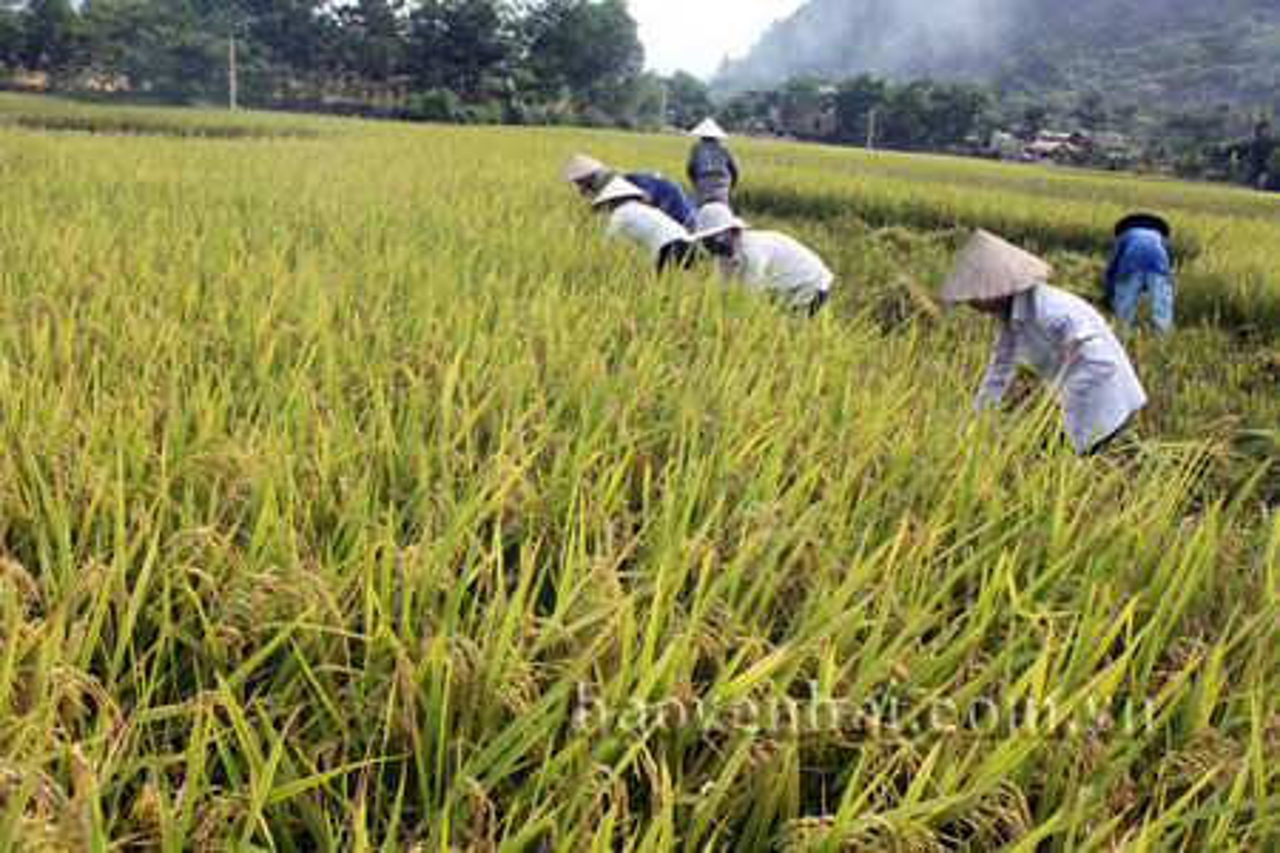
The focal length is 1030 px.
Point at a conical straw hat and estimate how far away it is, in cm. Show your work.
Position in the image: (991, 271)
Opposite edges: (942, 282), (1045, 263)
Size in pixels = sqrt((1045 - 942)^2 + (282 - 263)^2) = 105 px
Physical size: about 40.3 cm
Depth = focal length * physical size / size in pixels = 1030 * 40.3 / 105 = 395.3 cm
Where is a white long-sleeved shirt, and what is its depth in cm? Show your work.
Position in the image: (1065, 362)
Opposite edges: (1011, 314), (1127, 419)
Size in pixels = sqrt((1127 - 1011)^2 + (419 - 314)^2) = 156 px
Physical size: about 61.1 cm
Depth = focal length * physical size / size in pixels = 1030 * 61.1 / 156 = 403.4 cm
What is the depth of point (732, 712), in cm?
183.8
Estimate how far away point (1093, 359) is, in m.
3.961
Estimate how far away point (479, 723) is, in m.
1.831
